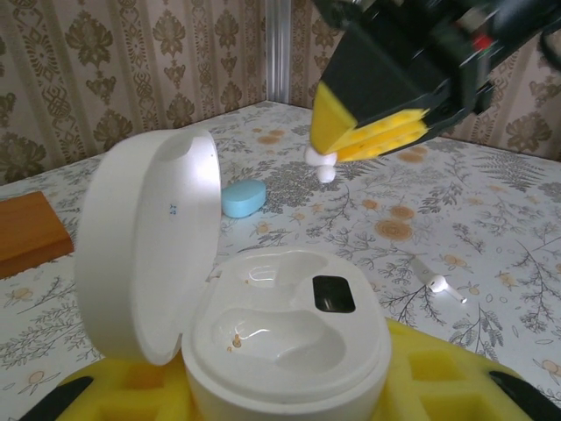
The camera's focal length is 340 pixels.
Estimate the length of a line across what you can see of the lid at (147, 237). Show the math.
Actual span ≈ 3.7 cm
Edge pixels: (129, 358), (164, 131)
Apparent span = √((164 − 129)² + (358 − 131)²) = 230 px
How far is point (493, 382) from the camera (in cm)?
5.7
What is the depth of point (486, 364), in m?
0.063
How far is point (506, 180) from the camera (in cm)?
48.1
